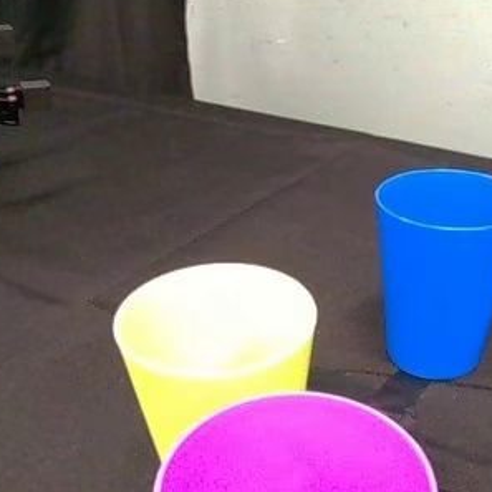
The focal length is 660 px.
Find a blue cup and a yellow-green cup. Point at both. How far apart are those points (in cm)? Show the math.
Blue cup: at (444, 272), depth ≈ 26.3 cm
Yellow-green cup: at (212, 335), depth ≈ 23.6 cm
Difference across the image ≈ 9.4 cm
Depth difference = 26.3 - 23.6 = 2.7 cm
Straight-line distance = √(difference across the image² + depth difference²) = √(9.4² + 2.7²) = 9.8 cm
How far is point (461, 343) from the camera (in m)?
0.289
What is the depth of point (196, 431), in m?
0.162
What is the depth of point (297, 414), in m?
0.174
